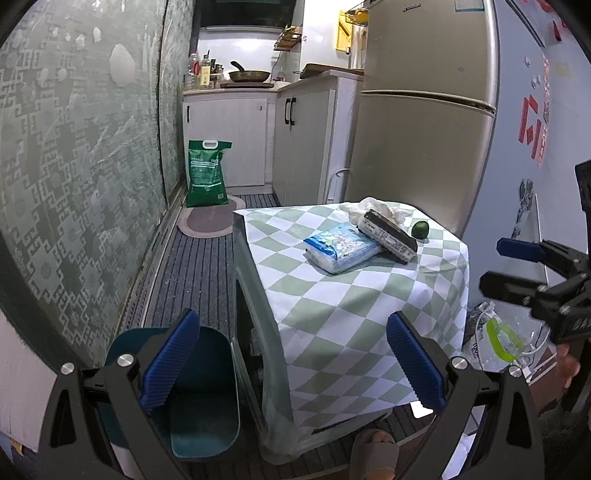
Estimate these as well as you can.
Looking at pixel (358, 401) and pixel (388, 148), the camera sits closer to pixel (358, 401).
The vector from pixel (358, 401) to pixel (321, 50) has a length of 66.4 inches.
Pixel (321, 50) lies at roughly 44.9 inches from the camera.
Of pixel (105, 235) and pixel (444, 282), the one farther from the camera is pixel (105, 235).
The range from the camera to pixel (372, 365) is 8.1 inches.
